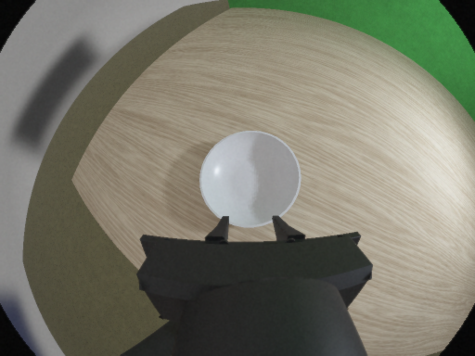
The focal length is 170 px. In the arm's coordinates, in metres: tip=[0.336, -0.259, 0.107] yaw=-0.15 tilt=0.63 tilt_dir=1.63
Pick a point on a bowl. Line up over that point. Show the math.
Bowl: pixel (250, 178)
Spot straight below the gripper: (256, 222)
Offset right in the picture ≈ -0.010 m
Offset up in the picture ≈ 0.071 m
Picture right, in the arm's axes = (cos(yaw), sin(yaw)) = (cos(-0.15), sin(-0.15)) = (0.989, -0.149)
Picture up, in the arm's axes = (-sin(yaw), cos(yaw)) = (0.149, 0.989)
Move = offset right × picture right + offset up × picture up = -0.010 × (0.989, -0.149) + 0.071 × (0.149, 0.989) = (0.001, 0.072) m
New position = tip + move = (0.336, -0.259) + (0.001, 0.072) = (0.337, -0.187) m
Length of the move = √(0.001² + 0.072²) = 0.072 m
Already lined up (within 0.02 m)? 0.072 ≥ 0.02, so no
